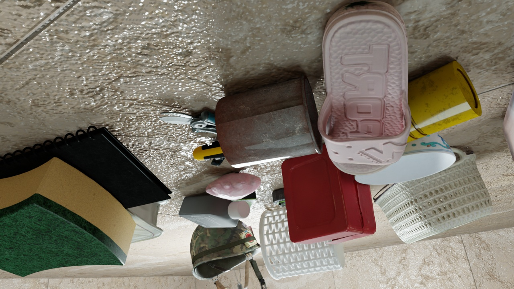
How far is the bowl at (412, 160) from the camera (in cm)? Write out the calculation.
Endpoints: (357, 181), (450, 147)
Actual span ≈ 15.3 cm
Span in pixels = √((450 - 357)² + (181 - 147)²) = 99 px
Focal length ≈ 370 px
Distance from the camera = focal length × actual span / span in pixels = 370 × 15.3 / 99 = 57.2 cm
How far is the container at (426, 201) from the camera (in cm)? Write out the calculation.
Endpoints: (385, 215), (482, 177)
Actual span ≈ 22.2 cm
Span in pixels = √((482 - 385)² + (215 - 177)²) = 104 px
Distance from the camera = focal length × actual span / span in pixels = 370 × 22.2 / 104 = 79.0 cm
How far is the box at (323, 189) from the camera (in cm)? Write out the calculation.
Endpoints: (324, 145), (324, 240)
Actual span ≈ 16.4 cm
Span in pixels = 240 - 145 = 95 px
Distance from the camera = focal length × actual span / span in pixels = 370 × 16.4 / 95 = 63.9 cm
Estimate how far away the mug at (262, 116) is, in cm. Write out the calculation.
Endpoints: (216, 130), (317, 111)
Actual span ≈ 12.4 cm
Span in pixels = √((317 - 216)² + (130 - 111)²) = 103 px
Distance from the camera = focal length × actual span / span in pixels = 370 × 12.4 / 103 = 44.5 cm
